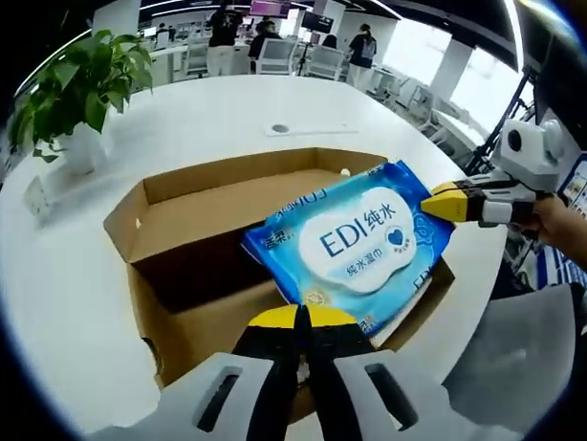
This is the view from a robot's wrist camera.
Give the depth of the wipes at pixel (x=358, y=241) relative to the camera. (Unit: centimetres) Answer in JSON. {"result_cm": 14.8}
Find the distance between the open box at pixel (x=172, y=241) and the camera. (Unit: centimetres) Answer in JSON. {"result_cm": 15.0}
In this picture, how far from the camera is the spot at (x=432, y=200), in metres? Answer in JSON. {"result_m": 0.154}
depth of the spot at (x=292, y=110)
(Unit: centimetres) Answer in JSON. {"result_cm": 54.2}
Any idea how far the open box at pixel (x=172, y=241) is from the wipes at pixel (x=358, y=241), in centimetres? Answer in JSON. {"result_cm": 15.3}
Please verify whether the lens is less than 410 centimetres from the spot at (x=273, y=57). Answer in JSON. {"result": true}
